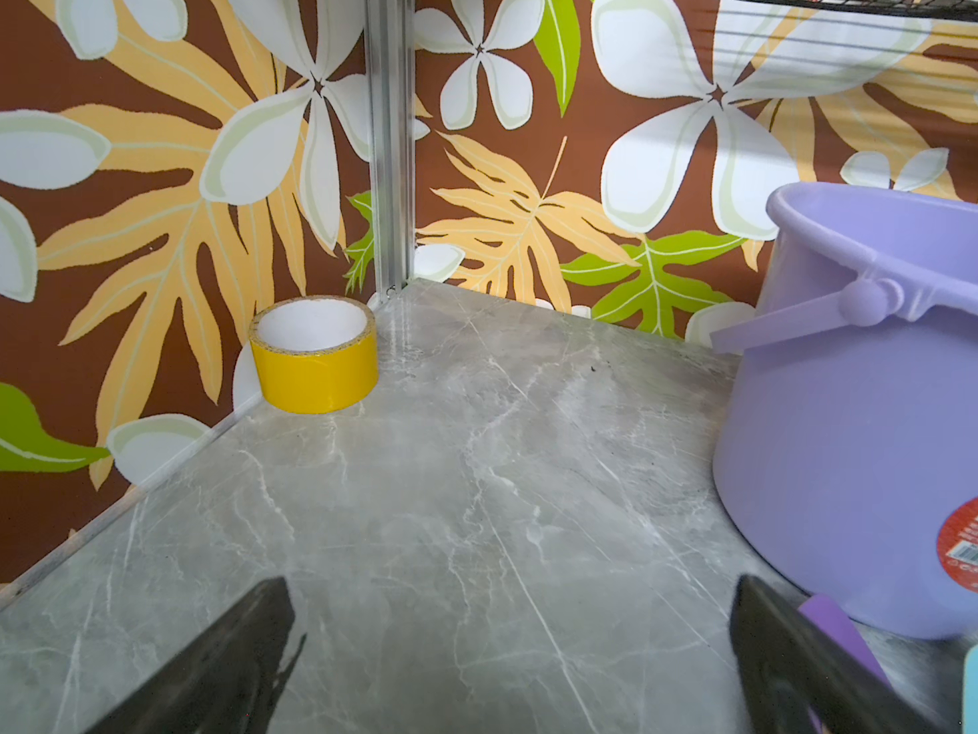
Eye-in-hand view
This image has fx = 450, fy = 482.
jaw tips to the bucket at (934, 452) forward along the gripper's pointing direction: 0.080 metres
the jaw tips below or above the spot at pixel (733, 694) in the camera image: above
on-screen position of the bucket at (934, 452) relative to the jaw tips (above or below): above
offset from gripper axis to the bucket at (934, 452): right 0.171 metres / down 0.026 metres
